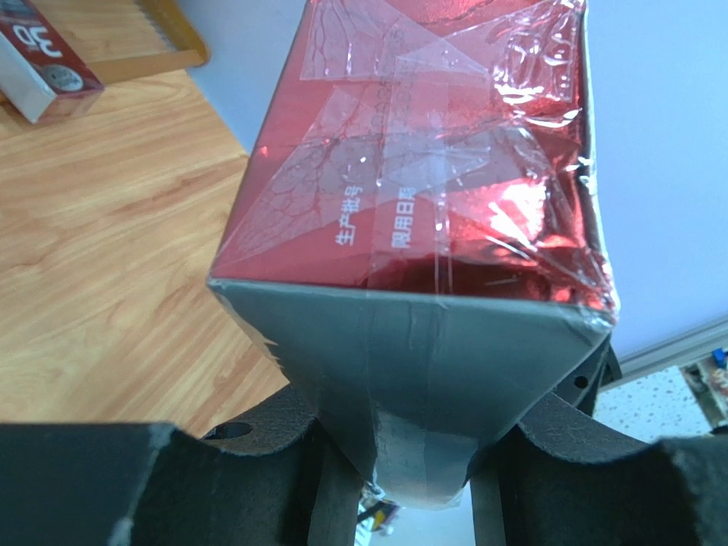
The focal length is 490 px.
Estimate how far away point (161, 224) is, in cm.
50.2
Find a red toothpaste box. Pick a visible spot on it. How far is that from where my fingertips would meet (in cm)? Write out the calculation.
Where the fingertips would meet: at (417, 340), depth ≈ 14.9 cm
Red toothpaste box: at (411, 271), depth ≈ 5.4 cm
Forward = object depth - fingertip depth = 5.4 - 14.9 = -9.5 cm
Right of the fingertips ≈ 0.0 cm
Down from the fingertips ≈ -2.0 cm
Distance = sqrt(forward^2 + right^2 + down^2) = sqrt((-9.5)^2 + 0.0^2 + (-2.0)^2) = 9.7 cm
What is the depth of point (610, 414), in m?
2.421
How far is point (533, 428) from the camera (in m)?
0.076
